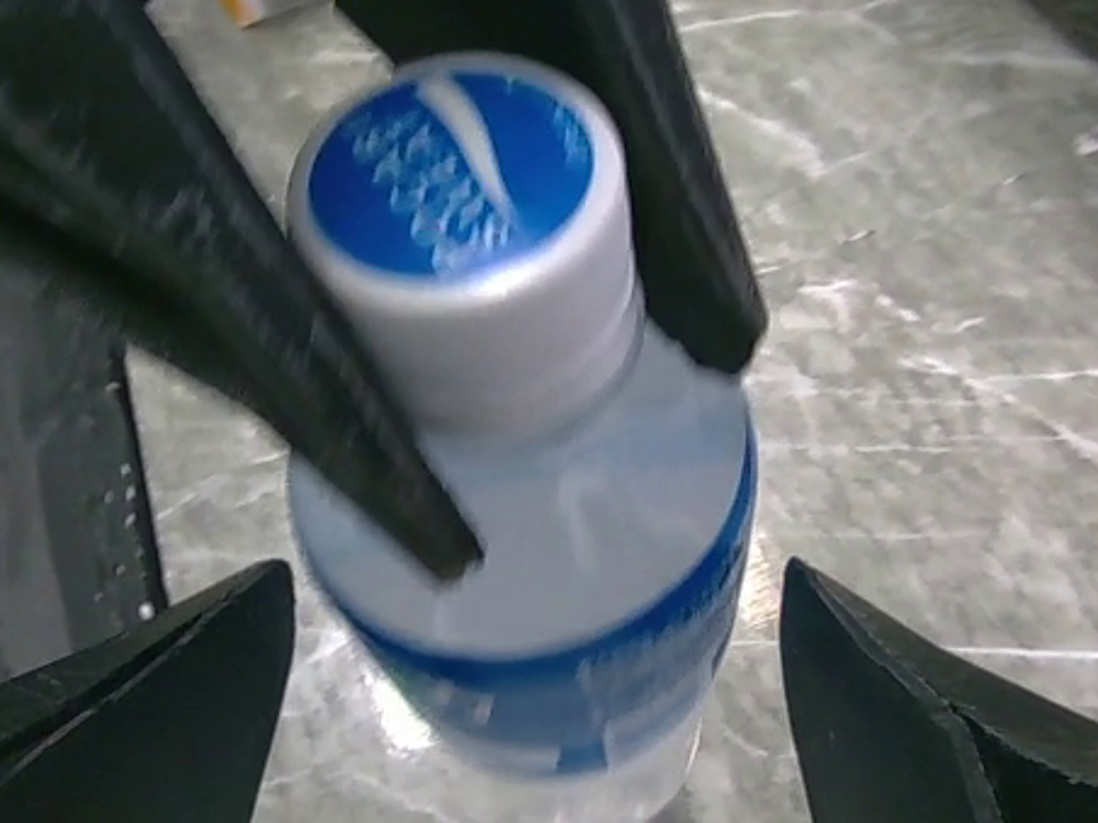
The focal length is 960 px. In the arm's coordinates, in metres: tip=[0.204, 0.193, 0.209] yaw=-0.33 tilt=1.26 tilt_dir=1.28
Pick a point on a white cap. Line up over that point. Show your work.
White cap: pixel (457, 200)
Going straight down, the gripper lands at: (530, 586)
Offset right in the picture ≈ 0.007 m (measured in the arm's xy plane; from this camera angle, the point appears left of the landing spot)
Offset up in the picture ≈ 0.011 m
Picture right, in the arm's axes = (cos(yaw), sin(yaw)) = (cos(-0.33), sin(-0.33)) = (0.946, -0.324)
Picture up, in the arm's axes = (-sin(yaw), cos(yaw)) = (0.324, 0.946)
Move = offset right × picture right + offset up × picture up = 0.007 × (0.946, -0.324) + 0.011 × (0.324, 0.946) = (0.010, 0.008) m
Goal = tip + move = (0.204, 0.193) + (0.010, 0.008) = (0.214, 0.201) m
Length of the move = √(0.010² + 0.008²) = 0.013 m
Lined up before the move (within 0.02 m)? 0.013 < 0.02, so yes
